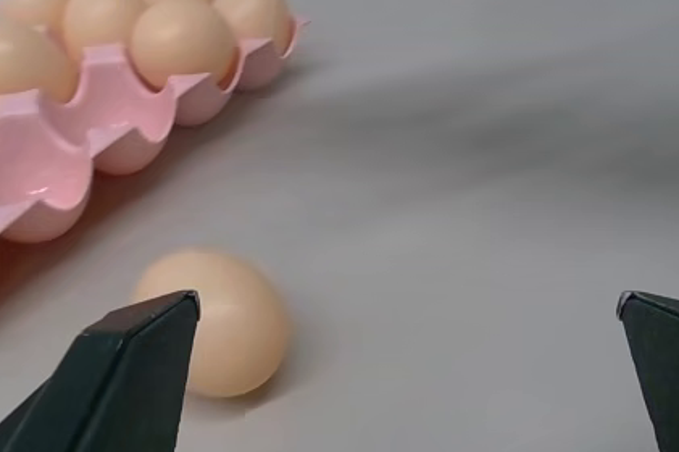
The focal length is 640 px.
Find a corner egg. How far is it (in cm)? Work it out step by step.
Pixel: (181, 37)
Opposite edges: (129, 44), (236, 44)
Size in pixels = 236 - 129 = 107 px
Physical size ≈ 4.3 cm
Distance from the camera = focal length · physical size / size in pixels = 640 · 4.3 / 107 = 25.7 cm
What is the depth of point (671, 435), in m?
0.090
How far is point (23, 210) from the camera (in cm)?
19.4
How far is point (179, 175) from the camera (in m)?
0.264
